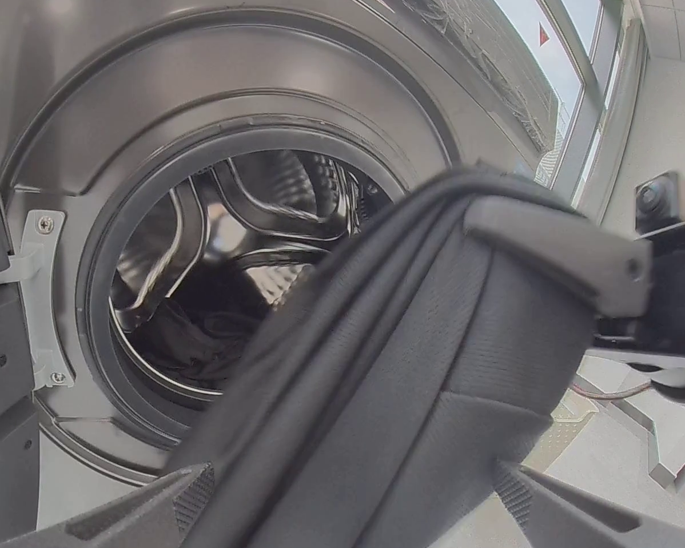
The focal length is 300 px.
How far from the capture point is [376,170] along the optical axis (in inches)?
9.26

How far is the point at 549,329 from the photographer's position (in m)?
0.088

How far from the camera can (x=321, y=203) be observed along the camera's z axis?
572 mm

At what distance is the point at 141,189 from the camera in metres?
0.156

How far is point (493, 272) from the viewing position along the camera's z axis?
0.092m

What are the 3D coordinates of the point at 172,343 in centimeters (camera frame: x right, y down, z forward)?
(-22.3, 8.6, 35.0)

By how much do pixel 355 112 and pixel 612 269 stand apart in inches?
7.62

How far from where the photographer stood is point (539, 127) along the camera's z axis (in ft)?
1.005

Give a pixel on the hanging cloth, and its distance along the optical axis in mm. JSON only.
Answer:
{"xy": [369, 405], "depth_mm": 90}

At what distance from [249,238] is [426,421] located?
46.2cm

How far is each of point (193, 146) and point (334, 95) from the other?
10.1cm

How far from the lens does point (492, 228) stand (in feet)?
0.301

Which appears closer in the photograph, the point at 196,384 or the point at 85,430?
the point at 85,430

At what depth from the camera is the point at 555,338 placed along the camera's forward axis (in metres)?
0.088

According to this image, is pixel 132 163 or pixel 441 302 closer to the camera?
pixel 441 302

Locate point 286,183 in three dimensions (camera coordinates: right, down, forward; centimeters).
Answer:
(-9.8, -16.1, 51.8)

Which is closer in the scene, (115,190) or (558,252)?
(558,252)

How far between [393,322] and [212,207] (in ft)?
1.386
